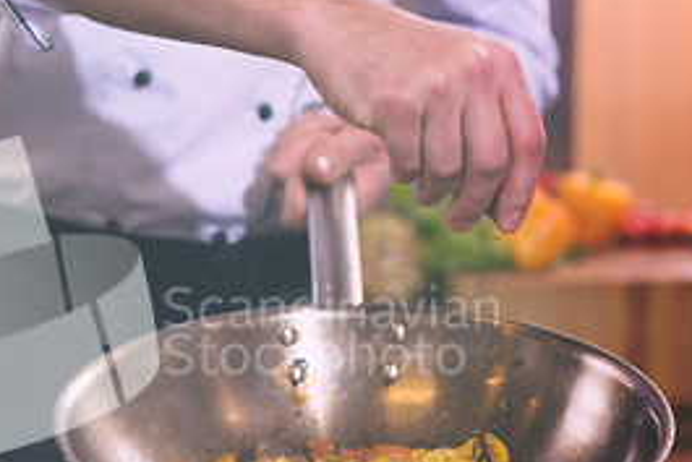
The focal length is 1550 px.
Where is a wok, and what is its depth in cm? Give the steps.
Location: (364, 411)
Edges: (56, 431), (672, 437)
Size in pixels = sqrt((672 - 56)**2 + (437 - 431)**2) = 616 px
Physical size ~ 30.4 cm
Distance from the camera = focal length * physical size / size in pixels = 1550 * 30.4 / 616 = 76.5 cm
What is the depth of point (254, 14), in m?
0.659
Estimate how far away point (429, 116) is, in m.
0.643
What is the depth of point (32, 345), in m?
0.957
